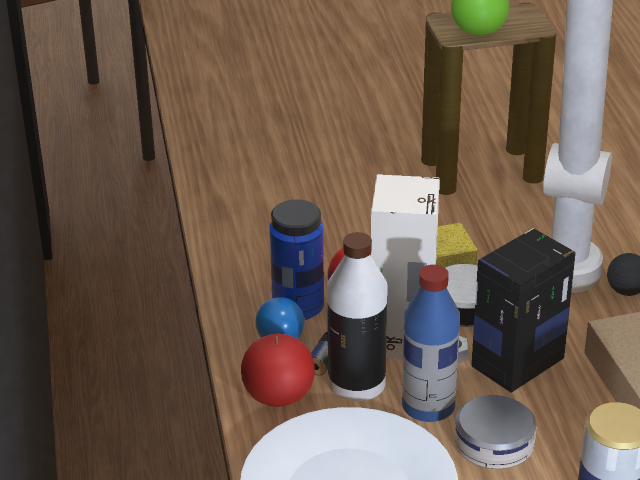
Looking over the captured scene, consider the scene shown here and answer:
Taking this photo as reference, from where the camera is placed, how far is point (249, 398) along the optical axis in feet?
5.50

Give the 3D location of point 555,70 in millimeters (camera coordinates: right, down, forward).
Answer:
(353, -254, 2268)

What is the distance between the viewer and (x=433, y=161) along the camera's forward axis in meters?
2.05

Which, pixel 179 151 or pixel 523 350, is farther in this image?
pixel 179 151

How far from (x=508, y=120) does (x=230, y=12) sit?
585 mm

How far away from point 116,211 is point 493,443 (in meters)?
1.76

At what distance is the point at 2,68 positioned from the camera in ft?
7.62

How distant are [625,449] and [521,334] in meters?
0.23

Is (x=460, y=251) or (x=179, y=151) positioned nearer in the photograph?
(x=460, y=251)

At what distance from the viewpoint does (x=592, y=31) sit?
5.220 ft

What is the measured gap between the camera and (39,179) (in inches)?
115.65

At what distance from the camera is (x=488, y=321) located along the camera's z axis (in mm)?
1656

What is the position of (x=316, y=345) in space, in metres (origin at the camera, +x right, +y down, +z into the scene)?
(-0.004, 0.120, 1.714)

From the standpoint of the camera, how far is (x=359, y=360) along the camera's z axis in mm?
1635

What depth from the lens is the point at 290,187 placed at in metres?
2.02

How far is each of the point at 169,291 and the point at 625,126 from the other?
1133 mm

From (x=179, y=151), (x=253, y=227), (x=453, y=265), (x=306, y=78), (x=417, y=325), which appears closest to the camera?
(x=417, y=325)
